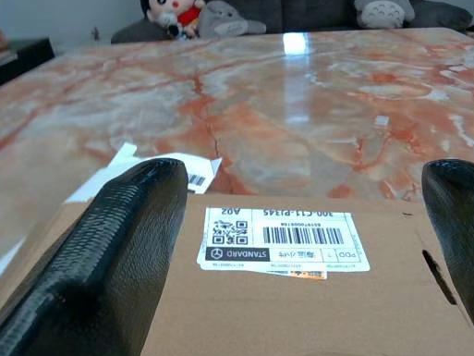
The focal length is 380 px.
Q: Report the longest visible dimension of the white shipping label. Measure in centimeters. Reply in plain English.
A: The estimated length of the white shipping label is 9.6 centimetres.
Q: Please report the distance between the lens and the white shipping label. Measure in centimeters. Reply in plain English.
A: The white shipping label is at a depth of 22.4 centimetres.
